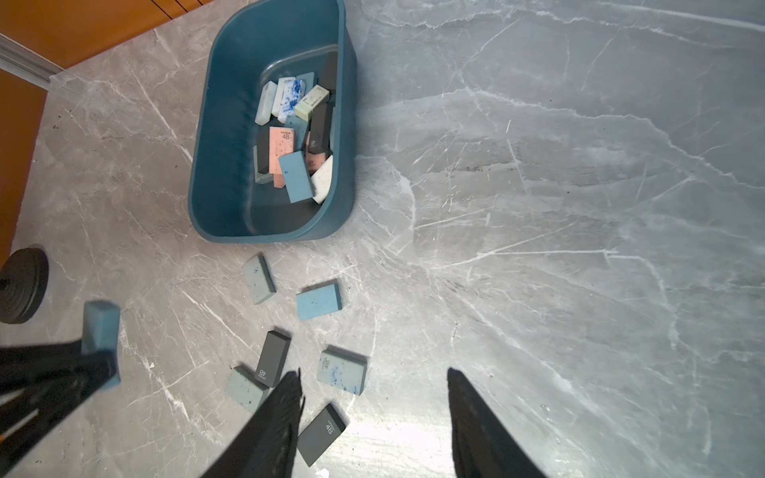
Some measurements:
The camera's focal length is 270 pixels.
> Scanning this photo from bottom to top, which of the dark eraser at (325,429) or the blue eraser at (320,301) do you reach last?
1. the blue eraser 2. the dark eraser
1
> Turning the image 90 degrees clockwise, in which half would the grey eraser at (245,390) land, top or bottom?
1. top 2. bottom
1
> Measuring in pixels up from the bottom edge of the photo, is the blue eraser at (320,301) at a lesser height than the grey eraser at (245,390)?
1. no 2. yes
1
